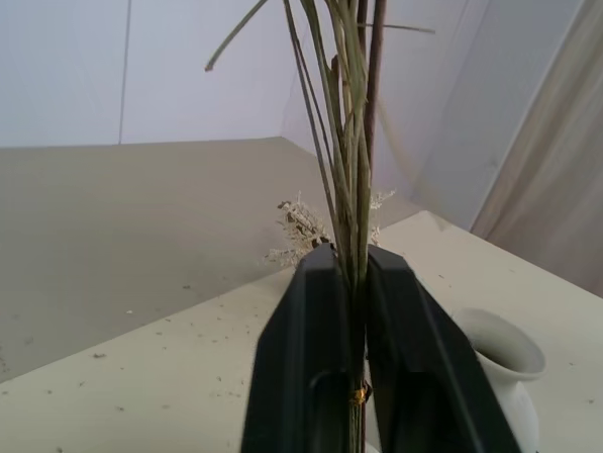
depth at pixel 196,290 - 38.7 centimeters
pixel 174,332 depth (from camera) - 33.1 centimeters
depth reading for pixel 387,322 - 6.7 centimeters
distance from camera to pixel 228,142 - 84.8 centimeters
